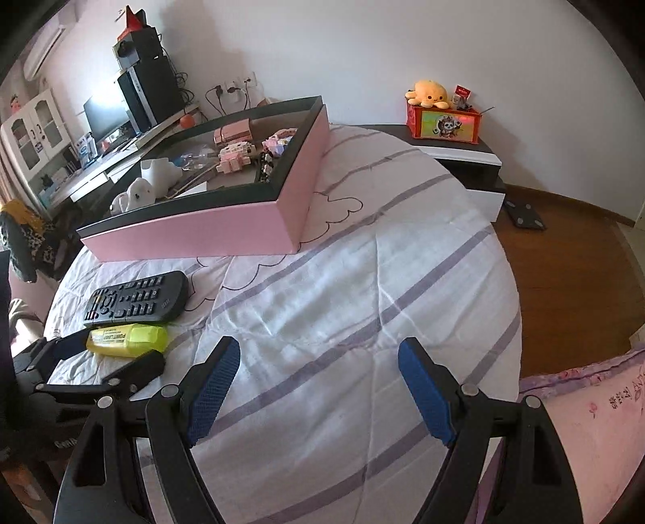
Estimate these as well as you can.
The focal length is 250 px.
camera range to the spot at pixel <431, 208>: 0.18 m
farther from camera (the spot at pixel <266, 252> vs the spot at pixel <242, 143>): The spot at pixel <242, 143>
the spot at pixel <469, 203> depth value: 0.18 m
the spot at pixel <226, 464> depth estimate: 0.09 m
